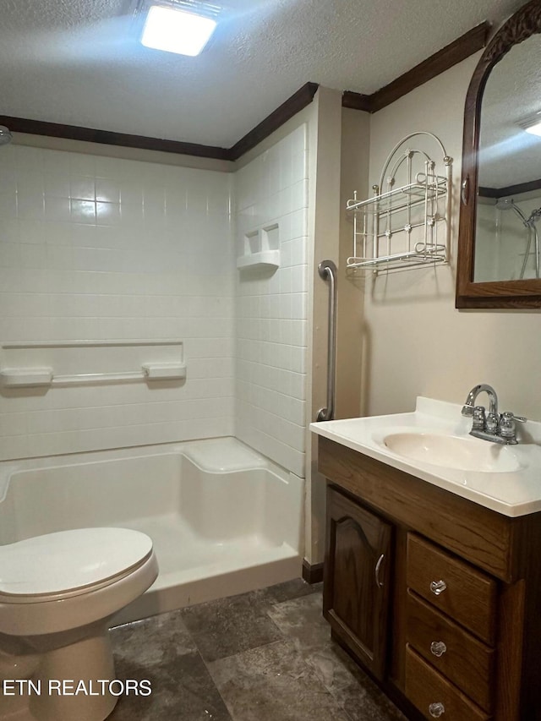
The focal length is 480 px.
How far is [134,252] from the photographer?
270 centimetres

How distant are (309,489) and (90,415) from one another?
131 cm

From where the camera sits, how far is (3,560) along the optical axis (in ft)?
4.67

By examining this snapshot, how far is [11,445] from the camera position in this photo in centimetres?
253

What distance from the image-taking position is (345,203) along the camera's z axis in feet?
7.02

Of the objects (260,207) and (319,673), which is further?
(260,207)

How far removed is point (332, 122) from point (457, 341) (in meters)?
1.06

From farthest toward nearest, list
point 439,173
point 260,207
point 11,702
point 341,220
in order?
1. point 260,207
2. point 341,220
3. point 439,173
4. point 11,702

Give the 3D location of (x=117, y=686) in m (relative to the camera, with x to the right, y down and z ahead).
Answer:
(-0.49, 1.05, 1.54)

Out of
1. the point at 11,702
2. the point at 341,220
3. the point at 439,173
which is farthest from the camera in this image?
the point at 341,220

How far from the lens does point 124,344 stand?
8.91 feet

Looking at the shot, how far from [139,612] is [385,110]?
2.31 m

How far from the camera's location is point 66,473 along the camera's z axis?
2529mm

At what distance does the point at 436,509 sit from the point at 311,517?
3.36 feet

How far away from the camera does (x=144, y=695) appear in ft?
5.06

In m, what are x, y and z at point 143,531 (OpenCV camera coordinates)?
(-0.68, 0.91, 2.57)

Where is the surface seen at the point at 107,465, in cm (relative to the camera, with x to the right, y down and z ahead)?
(-89, 57, 262)

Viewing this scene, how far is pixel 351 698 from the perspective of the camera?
1.52m

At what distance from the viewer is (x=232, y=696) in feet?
5.03

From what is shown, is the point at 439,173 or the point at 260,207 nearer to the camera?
the point at 439,173

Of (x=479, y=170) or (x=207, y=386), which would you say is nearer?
(x=479, y=170)

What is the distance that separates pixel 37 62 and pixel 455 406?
2.02 metres

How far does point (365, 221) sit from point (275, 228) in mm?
476
